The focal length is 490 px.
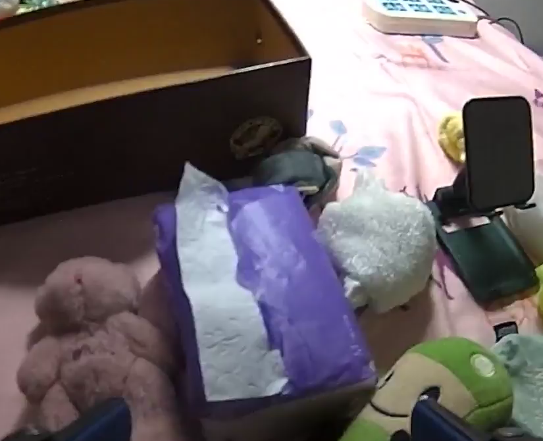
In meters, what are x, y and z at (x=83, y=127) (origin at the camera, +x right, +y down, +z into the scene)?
(-0.136, -0.071, 0.336)

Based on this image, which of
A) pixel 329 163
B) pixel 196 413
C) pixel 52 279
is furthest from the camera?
pixel 329 163

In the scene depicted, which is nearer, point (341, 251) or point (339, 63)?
point (341, 251)

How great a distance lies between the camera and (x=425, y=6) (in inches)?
26.56

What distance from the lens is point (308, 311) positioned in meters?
0.264

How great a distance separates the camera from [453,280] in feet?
1.217

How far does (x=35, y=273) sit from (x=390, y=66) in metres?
0.473

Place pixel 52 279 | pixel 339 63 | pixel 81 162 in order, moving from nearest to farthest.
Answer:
pixel 52 279, pixel 81 162, pixel 339 63

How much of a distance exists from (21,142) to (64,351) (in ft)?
0.525

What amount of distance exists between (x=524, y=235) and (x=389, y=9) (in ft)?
1.396

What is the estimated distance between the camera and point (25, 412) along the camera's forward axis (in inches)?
10.85

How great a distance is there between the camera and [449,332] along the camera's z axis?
323 mm

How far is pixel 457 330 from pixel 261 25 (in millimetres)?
364

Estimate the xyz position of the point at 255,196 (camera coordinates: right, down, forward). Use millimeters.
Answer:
(-11, -16, 327)

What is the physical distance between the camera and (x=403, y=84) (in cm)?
55.9

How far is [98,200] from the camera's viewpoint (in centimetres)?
40.1

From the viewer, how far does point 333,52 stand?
60.8 centimetres

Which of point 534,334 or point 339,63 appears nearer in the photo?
point 534,334

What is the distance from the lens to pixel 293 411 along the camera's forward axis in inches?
9.62

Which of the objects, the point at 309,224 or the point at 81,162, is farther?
the point at 81,162

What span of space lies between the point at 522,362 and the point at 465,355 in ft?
0.306

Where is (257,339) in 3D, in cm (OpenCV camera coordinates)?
(-0.7, 6.0, 24.4)

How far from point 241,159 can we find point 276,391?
230 mm
